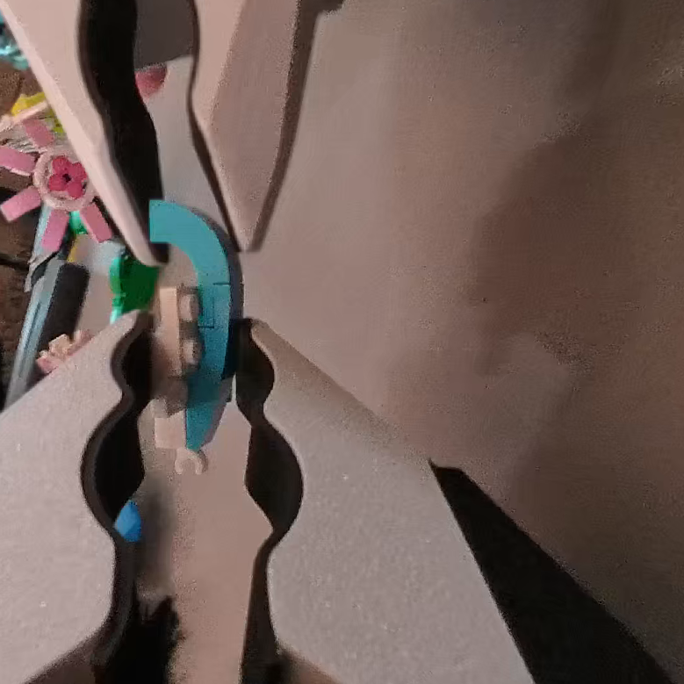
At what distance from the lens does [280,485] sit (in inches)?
3.83

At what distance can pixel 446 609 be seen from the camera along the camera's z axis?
0.077m

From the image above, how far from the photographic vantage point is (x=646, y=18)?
0.462ft

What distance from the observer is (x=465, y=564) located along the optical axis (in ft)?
0.275

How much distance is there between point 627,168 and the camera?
0.135 meters

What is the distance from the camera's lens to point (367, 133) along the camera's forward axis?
8.20 inches
